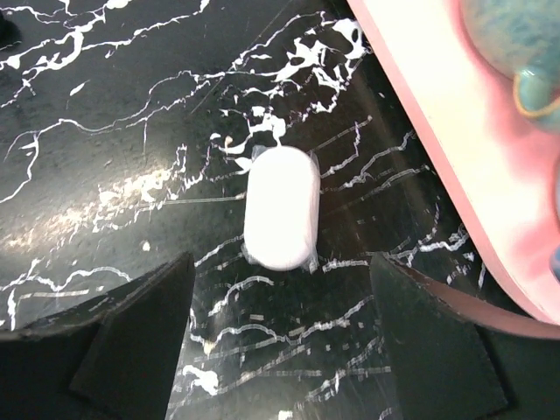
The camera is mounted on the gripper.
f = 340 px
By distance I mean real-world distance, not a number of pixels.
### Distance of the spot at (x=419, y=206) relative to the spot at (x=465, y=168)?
1.4 inches

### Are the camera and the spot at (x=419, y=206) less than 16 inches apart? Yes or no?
Yes

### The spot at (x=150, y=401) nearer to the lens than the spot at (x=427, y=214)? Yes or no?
Yes

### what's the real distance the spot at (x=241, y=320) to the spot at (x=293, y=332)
1.2 inches

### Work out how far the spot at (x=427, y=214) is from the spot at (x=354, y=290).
2.6 inches

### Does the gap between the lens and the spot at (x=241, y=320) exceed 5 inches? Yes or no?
Yes

